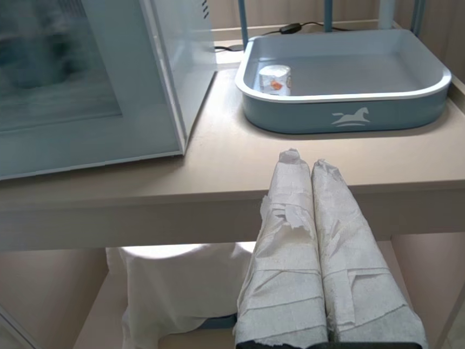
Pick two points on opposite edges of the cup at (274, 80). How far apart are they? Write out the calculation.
True size ≈ 5.0 cm
Endpoints: (259, 80), (290, 80)
Apparent size = 290 - 259 = 31 px
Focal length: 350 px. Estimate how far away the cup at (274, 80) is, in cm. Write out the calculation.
Distance = focal length × true size / apparent size = 350 × 5.0 / 31 = 56.5 cm
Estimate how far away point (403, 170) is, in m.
0.458
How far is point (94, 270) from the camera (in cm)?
91.6
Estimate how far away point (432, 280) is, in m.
0.727
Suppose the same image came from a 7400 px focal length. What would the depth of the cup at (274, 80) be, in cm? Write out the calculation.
Distance = focal length × true size / apparent size = 7400 × 5.0 / 31 = 1193.5 cm
